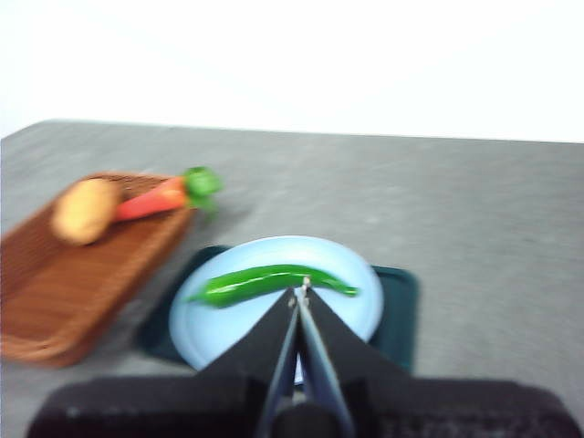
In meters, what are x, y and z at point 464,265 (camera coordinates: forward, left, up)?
(0.459, -0.184, -0.053)

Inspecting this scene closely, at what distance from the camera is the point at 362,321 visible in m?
0.39

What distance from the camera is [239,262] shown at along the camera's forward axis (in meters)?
0.46

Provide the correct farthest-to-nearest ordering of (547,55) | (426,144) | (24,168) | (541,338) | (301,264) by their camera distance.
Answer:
(24,168), (426,144), (547,55), (301,264), (541,338)

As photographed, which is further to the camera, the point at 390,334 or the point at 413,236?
the point at 413,236

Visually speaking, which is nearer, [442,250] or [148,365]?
[148,365]

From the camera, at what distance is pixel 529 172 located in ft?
1.98

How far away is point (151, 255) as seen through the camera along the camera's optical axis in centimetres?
43.1

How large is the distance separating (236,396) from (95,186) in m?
0.53

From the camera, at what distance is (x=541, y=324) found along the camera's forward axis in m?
0.39

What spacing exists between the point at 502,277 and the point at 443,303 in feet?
0.25

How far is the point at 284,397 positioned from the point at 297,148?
26.15 inches

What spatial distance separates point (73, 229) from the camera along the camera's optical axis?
49.0 centimetres

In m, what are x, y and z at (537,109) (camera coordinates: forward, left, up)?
(0.656, -0.378, 0.173)

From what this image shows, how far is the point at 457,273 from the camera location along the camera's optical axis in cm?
44.9

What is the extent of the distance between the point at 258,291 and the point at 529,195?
39.0 cm

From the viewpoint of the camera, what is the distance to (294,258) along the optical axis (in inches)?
18.32

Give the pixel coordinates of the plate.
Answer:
(347, 319)
